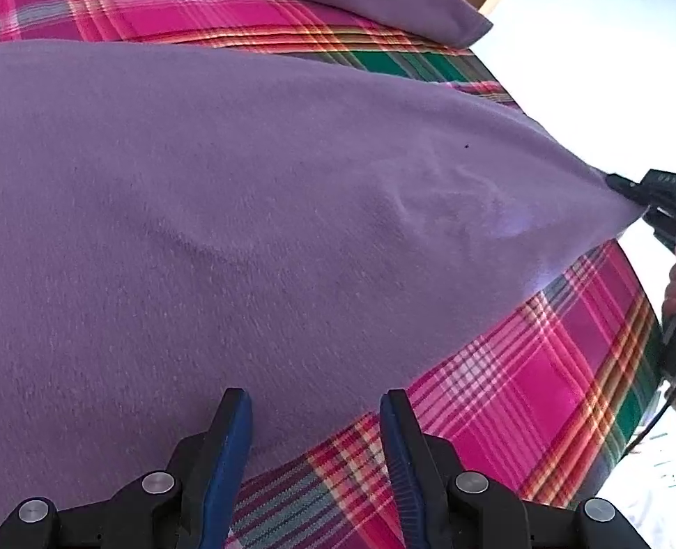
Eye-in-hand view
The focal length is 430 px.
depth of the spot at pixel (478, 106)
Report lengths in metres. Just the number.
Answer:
0.252
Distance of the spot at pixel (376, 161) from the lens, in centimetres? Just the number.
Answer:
19.1
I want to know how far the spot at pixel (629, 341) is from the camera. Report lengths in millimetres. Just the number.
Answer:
248
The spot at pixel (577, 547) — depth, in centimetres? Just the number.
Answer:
5.7
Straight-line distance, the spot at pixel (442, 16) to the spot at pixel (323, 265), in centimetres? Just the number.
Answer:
27.4
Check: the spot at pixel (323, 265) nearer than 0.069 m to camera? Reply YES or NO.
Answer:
NO
